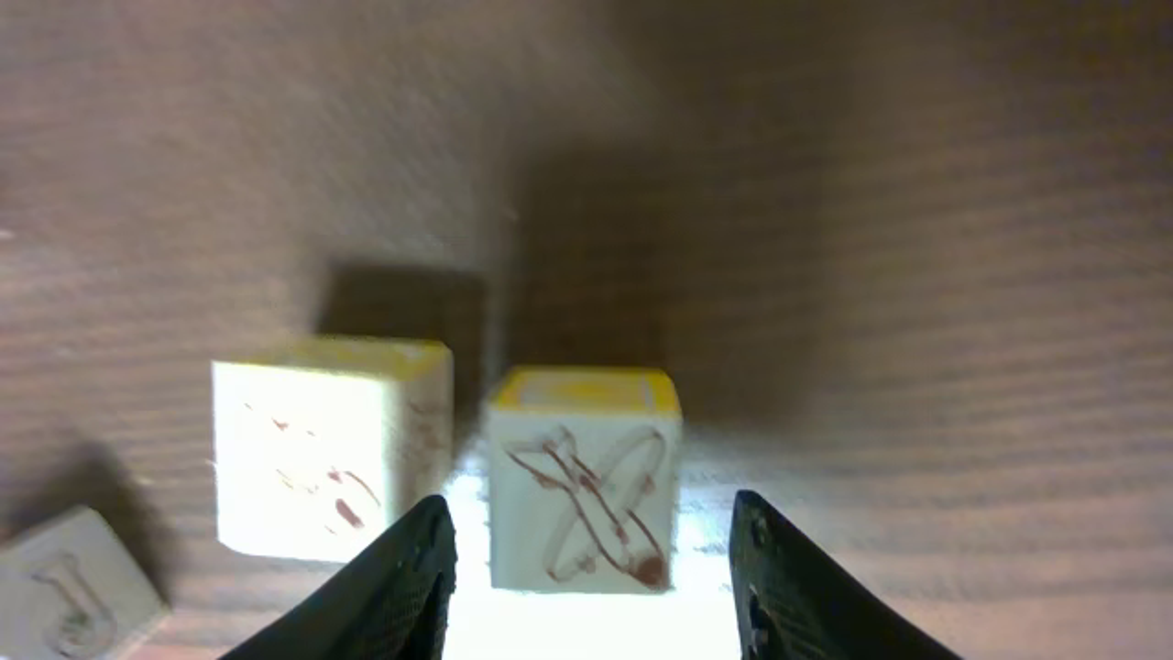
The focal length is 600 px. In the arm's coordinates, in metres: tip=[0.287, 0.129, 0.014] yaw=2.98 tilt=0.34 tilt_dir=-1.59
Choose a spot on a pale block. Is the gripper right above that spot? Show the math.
Pale block: pixel (83, 607)
Spot straight below the gripper: (579, 546)
Offset right in the picture ≈ -0.099 m
Offset up in the picture ≈ -0.022 m
Picture right, in the arm's axes = (cos(yaw), sin(yaw)) = (cos(2.98), sin(2.98)) = (-0.987, 0.161)
Picture up, in the arm's axes = (-sin(yaw), cos(yaw)) = (-0.161, -0.987)
Move = offset right × picture right + offset up × picture up = -0.099 × (-0.987, 0.161) + (-0.022) × (-0.161, -0.987) = (0.101, 0.006) m
Target = tip + move = (0.287, 0.129) + (0.101, 0.006) = (0.388, 0.135) m
Length of the move = √(0.101² + 0.006²) = 0.101 m
Lined up (within 0.02 m)? 0.101 ≥ 0.02, so no
